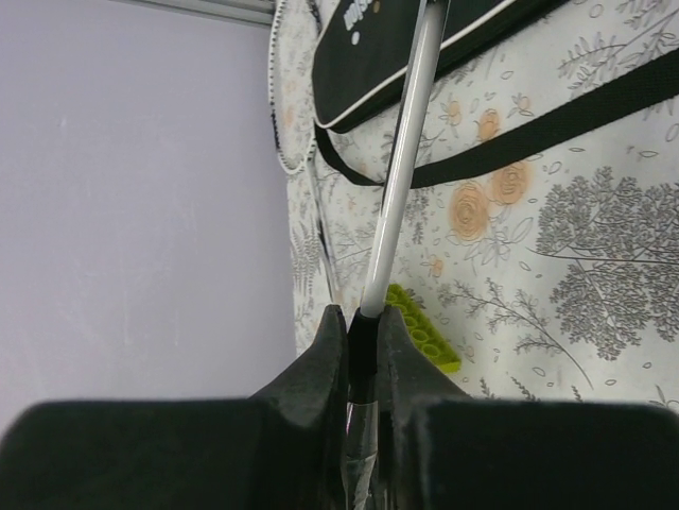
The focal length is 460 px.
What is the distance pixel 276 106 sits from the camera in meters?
0.678

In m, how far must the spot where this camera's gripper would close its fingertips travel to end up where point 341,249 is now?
0.340

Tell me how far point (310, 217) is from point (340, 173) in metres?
0.100

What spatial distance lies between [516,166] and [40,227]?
604 millimetres

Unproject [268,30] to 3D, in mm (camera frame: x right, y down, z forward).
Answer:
(-113, -362, 750)

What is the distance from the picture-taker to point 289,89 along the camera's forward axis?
0.621 m

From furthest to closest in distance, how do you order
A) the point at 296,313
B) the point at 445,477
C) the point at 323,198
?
the point at 296,313 > the point at 323,198 > the point at 445,477

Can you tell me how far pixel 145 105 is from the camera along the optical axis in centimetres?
67.2

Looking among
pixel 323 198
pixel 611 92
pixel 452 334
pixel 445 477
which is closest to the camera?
pixel 445 477

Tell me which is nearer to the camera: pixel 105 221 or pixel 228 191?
pixel 105 221

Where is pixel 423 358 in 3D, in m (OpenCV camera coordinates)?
(0.018, 0.022, 0.097)

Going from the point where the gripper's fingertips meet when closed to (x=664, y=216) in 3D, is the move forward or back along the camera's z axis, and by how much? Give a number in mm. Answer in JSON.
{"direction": "forward", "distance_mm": 35}

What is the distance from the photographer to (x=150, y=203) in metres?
0.670

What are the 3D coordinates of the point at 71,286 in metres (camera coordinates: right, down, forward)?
(-0.354, 0.042, 0.626)

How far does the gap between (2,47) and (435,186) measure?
0.606 metres

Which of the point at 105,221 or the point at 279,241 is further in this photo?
the point at 279,241

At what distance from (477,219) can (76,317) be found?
561mm

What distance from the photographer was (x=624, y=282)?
7.92 inches

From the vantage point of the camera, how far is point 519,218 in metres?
0.258

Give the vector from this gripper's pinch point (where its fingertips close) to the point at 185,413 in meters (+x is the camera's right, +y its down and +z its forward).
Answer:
(-0.020, -0.008, -0.115)

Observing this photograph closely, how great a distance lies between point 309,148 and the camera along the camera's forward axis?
0.540m

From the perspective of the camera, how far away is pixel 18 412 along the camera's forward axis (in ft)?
1.953

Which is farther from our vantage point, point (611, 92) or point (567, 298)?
point (567, 298)

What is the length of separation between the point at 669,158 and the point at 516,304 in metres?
0.112

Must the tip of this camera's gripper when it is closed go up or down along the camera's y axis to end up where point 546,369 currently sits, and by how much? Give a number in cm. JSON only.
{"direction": "down", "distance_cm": 4.3}

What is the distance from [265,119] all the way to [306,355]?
69.3 centimetres

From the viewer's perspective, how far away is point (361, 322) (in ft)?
0.415
